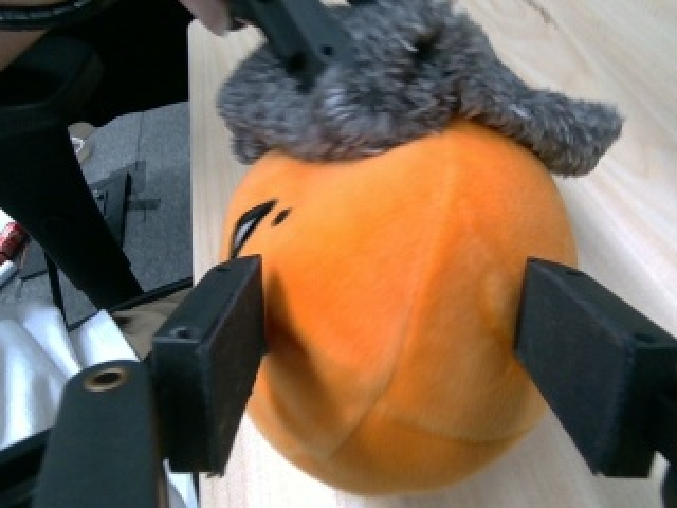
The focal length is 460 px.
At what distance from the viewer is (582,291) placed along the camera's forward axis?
0.258 feet

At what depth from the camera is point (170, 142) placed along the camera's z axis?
1534mm

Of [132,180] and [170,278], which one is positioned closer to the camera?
[170,278]

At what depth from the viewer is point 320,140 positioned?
0.123 metres

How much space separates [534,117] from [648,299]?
0.365 ft

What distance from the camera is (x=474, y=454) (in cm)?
11.5

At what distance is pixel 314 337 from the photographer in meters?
0.095

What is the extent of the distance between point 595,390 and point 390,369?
1.78 inches

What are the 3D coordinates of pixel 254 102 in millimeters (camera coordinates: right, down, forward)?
(-25, -45, 138)

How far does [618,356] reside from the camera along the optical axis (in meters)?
0.066

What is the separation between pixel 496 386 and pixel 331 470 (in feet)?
0.165

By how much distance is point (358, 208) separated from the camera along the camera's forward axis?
0.114 meters

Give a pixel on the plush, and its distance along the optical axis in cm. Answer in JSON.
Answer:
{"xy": [407, 286], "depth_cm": 10.6}

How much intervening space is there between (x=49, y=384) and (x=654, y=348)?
316 mm

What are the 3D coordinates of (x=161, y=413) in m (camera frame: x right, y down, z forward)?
(-0.026, 0.023, 0.068)

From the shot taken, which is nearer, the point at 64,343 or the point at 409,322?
the point at 409,322

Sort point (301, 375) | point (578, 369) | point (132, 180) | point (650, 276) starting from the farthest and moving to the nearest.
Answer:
point (132, 180), point (650, 276), point (301, 375), point (578, 369)

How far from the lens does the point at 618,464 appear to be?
0.229ft
